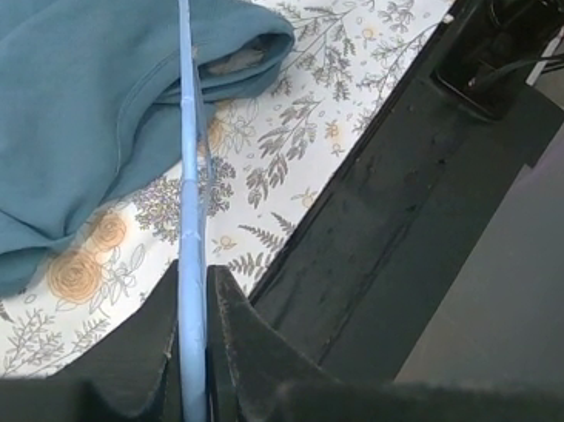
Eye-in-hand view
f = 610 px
Question: I need to know: is pixel column 472, row 187 nearer the camera than pixel column 127, row 74 is? (Y/N)
Answer: N.

Question: Estimate the camera's range to pixel column 23, row 344. Measure in cm. Number only.
Answer: 41.7

Question: depth from camera for pixel column 141, row 42
Measure in cm. Number only.
Answer: 44.0

